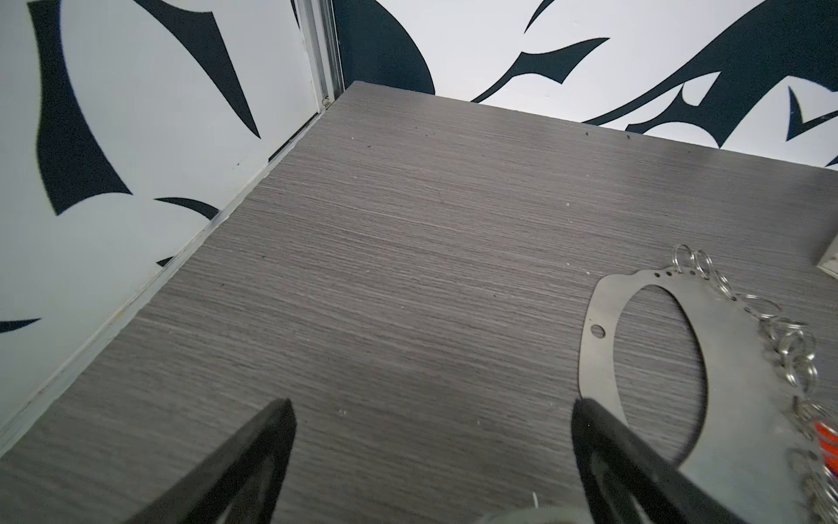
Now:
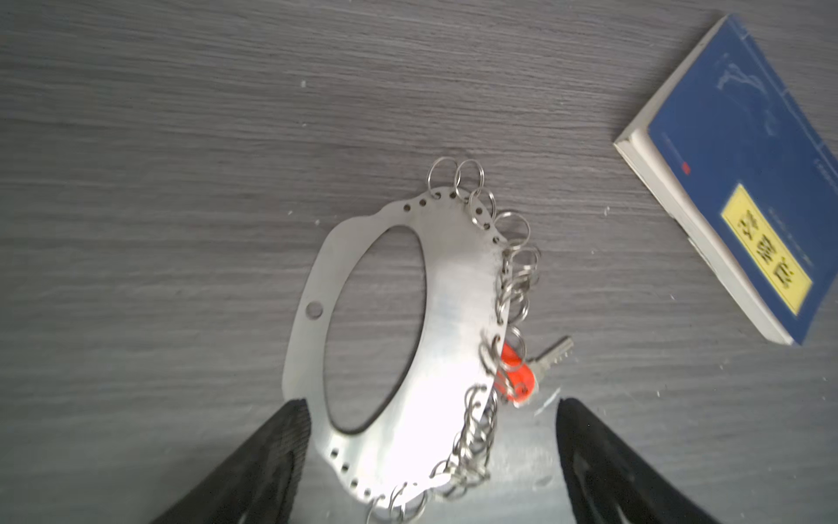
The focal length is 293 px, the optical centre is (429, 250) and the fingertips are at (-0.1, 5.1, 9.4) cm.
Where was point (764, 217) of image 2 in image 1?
out of view
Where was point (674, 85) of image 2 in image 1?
out of view
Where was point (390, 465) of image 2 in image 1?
out of view
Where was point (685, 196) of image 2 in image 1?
out of view
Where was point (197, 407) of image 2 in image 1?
[505, 388]
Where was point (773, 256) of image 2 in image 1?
out of view
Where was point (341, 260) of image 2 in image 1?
[612, 300]
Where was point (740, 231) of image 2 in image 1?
out of view
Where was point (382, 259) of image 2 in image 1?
[645, 307]
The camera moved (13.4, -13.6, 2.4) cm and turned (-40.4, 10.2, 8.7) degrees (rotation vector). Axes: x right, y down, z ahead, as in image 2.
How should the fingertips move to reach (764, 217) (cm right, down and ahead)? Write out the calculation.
In image 1: out of view, so can't triangulate
Estimated depth ≈ 20.2 cm
Right of the camera ≈ 23.2 cm
Down from the camera ≈ -2.1 cm
Offset = (right, down, depth) − fingertips = (23.2, -2.1, 20.2) − (-0.1, 5.1, 9.4) = (23.3, -7.2, 10.8) cm
Between the fingers? no
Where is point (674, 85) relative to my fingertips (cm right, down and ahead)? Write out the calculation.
In image 1: out of view, so can't triangulate
Estimated depth ≈ 18.7 cm
Right of the camera ≈ 15.6 cm
Down from the camera ≈ -9.9 cm
Offset = (right, down, depth) − fingertips = (15.6, -9.9, 18.7) − (-0.1, 5.1, 9.4) = (15.7, -15.0, 9.3) cm
Between the fingers? no
